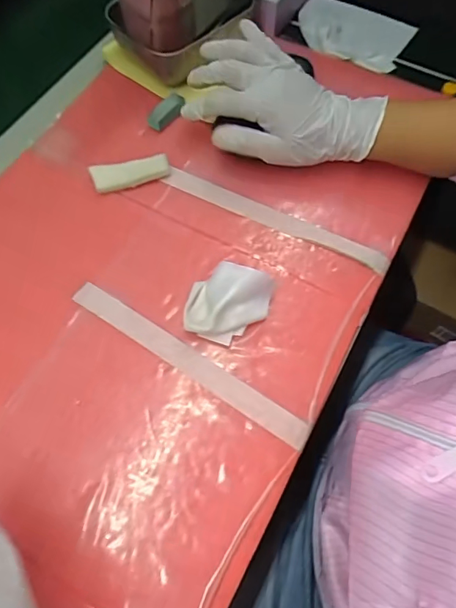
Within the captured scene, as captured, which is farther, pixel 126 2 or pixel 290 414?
pixel 126 2

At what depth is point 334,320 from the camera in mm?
359

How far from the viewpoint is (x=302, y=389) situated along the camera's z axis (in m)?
0.335

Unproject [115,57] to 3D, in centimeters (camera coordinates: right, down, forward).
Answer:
(-11.5, -25.2, 46.2)

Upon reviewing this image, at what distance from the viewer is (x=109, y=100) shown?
44.6 cm

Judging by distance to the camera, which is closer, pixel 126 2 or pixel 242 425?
pixel 242 425

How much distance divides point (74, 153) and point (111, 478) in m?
0.292

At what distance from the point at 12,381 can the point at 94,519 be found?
114mm

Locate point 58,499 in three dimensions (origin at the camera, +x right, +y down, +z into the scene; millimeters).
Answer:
(-112, 130, 300)

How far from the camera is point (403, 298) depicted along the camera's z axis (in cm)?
58.7

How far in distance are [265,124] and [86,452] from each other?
29.2 cm

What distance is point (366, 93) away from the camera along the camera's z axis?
0.483 meters

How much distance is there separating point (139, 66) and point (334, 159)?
222 millimetres

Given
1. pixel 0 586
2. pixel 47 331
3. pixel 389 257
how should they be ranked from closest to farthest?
1. pixel 0 586
2. pixel 47 331
3. pixel 389 257

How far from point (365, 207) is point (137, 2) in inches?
10.53

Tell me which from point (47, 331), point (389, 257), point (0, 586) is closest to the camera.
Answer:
point (0, 586)

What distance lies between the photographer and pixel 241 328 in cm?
35.0

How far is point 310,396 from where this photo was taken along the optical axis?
333mm

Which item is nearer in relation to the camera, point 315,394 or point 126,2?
point 315,394

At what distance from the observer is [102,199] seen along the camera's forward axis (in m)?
0.400

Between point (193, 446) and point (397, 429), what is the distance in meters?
0.138

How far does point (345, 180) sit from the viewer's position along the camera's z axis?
40.3cm

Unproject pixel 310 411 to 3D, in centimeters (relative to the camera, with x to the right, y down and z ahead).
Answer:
(6.0, 7.9, 32.9)
